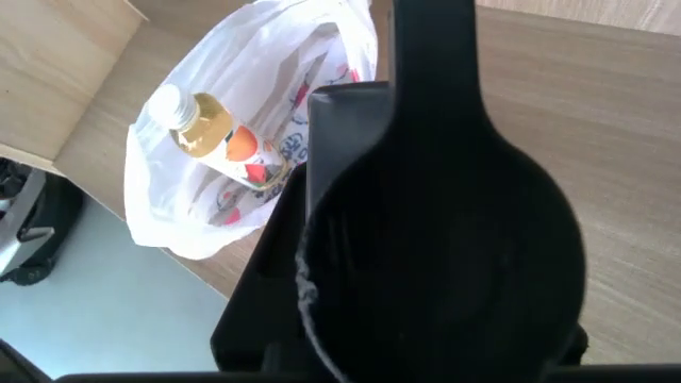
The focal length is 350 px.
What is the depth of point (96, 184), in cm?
58.8
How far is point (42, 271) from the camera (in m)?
1.586
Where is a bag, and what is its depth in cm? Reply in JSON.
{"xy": [287, 47], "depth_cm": 48.4}
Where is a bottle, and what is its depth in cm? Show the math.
Location: (211, 137)
Opposite edges: (198, 160), (232, 116)
Apparent size = sqrt((232 - 198)**2 + (160 - 116)**2) = 56 px
Actual size ~ 5.8 cm
Distance from the camera = focal length * actual size / apparent size = 350 * 5.8 / 56 = 36.2 cm
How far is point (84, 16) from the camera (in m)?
0.600
